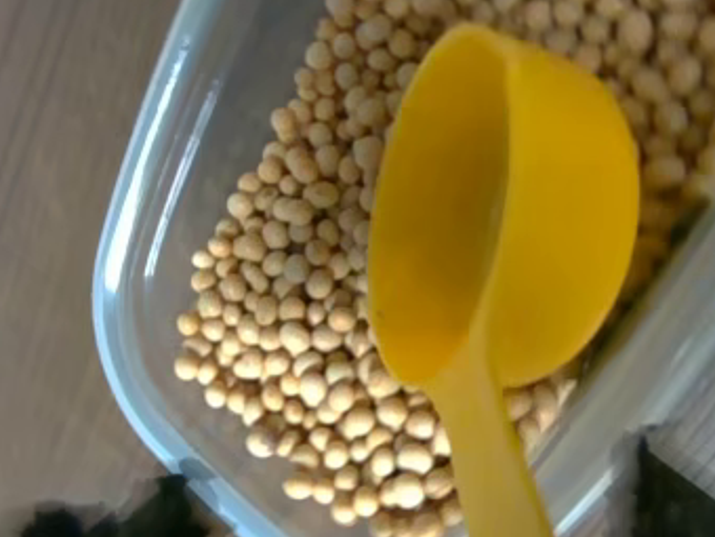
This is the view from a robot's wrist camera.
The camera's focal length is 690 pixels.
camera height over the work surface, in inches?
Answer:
About 7.4 in
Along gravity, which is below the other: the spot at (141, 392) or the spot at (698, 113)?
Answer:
The spot at (698, 113)
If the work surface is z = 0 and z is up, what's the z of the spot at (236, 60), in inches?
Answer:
About 2.5 in
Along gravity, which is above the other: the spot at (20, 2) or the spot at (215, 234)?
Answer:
The spot at (215, 234)
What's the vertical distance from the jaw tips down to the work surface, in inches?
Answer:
About 4.2 in
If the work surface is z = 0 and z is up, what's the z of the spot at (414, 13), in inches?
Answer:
About 1.7 in
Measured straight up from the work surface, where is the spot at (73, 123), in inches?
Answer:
About 0.0 in
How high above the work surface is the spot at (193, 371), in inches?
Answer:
About 2.4 in
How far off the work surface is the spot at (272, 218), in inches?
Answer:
About 1.9 in
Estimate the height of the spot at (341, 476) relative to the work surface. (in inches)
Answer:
About 2.4 in
